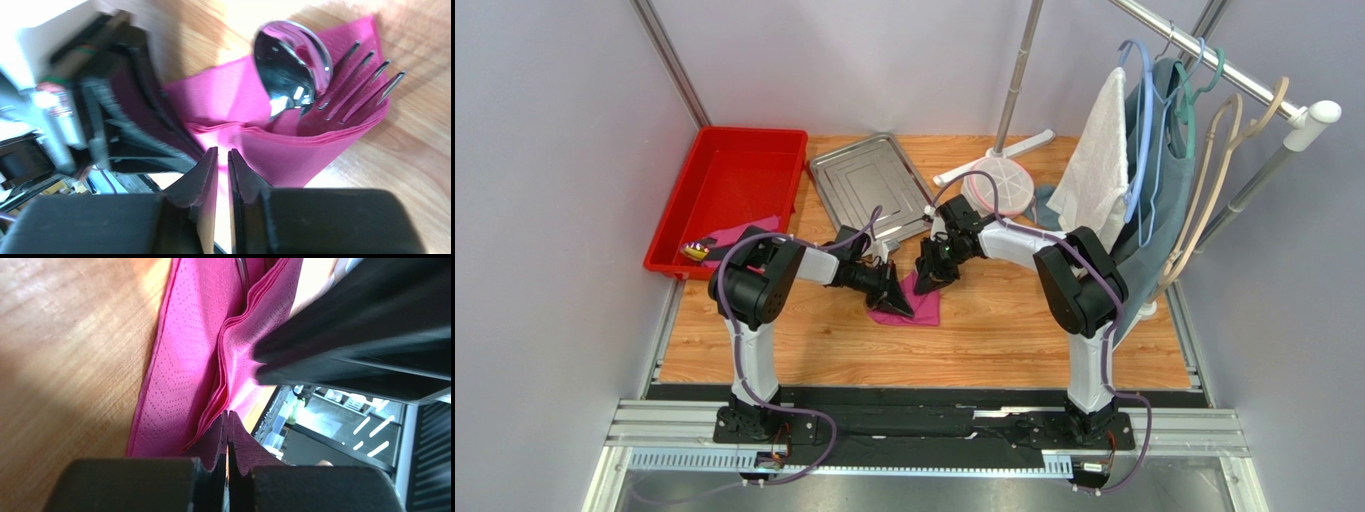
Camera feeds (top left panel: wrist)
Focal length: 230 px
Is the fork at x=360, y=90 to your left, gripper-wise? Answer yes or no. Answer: No.
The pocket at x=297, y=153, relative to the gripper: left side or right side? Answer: Right.
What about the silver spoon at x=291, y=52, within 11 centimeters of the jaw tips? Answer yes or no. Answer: Yes.
